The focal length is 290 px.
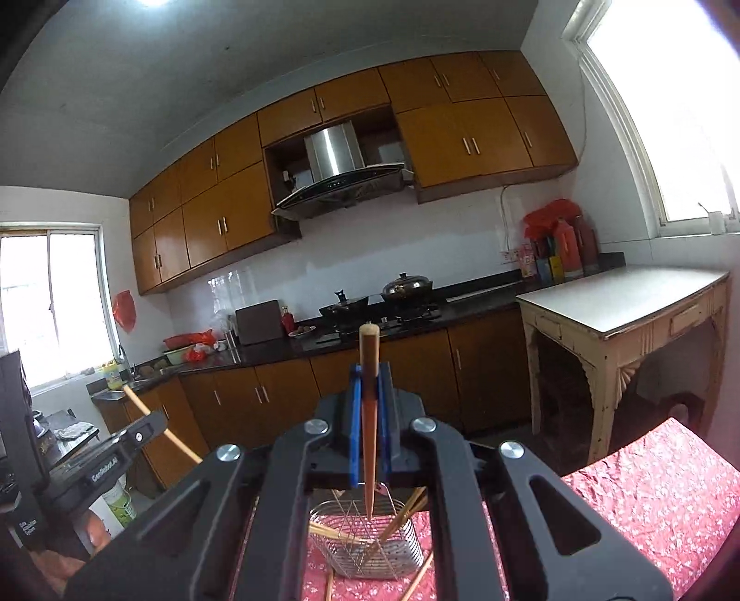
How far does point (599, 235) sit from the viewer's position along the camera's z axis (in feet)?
4.446

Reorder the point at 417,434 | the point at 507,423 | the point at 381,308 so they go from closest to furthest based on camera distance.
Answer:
the point at 417,434, the point at 507,423, the point at 381,308

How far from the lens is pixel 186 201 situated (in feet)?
5.855

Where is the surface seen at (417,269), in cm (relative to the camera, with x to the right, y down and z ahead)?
(33.6, -22.2, 194.1)

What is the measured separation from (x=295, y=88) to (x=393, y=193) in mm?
1115

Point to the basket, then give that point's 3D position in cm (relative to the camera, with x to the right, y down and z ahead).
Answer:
(403, 520), at (4.5, 27.7, 28.0)

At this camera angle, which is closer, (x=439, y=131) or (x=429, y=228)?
(x=439, y=131)

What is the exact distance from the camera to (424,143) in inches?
57.77

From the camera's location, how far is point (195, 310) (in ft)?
7.603

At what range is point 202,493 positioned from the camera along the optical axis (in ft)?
0.164

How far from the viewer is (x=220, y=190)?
172.0 cm

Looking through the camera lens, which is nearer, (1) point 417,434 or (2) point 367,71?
(1) point 417,434

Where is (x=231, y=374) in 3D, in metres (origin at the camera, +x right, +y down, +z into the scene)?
(-0.878, 0.464, 1.636)

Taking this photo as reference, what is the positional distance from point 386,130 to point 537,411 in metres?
2.098

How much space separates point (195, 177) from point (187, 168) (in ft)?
0.525

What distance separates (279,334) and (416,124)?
68.31 inches

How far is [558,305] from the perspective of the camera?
0.874m

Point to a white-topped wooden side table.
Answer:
[620,304]

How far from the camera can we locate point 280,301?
2.139m
